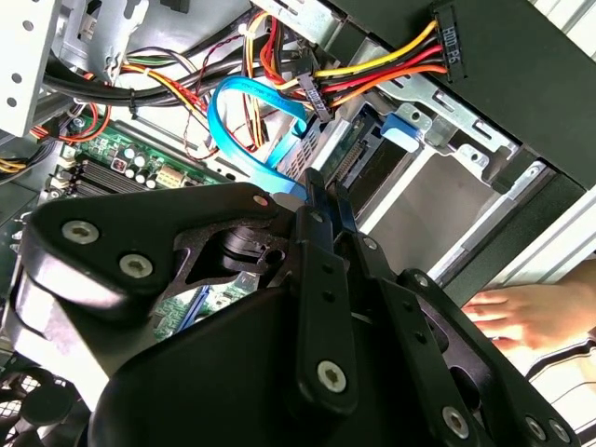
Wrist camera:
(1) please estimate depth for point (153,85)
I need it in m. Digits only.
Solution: 0.264
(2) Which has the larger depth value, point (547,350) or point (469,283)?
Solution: point (547,350)
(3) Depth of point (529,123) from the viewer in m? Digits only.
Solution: 0.145
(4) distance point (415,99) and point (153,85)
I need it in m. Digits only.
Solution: 0.200
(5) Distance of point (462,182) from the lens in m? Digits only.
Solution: 0.211
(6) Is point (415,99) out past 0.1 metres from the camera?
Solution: Yes
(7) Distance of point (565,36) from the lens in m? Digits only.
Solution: 0.129
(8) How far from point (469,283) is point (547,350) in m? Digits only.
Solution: 0.317
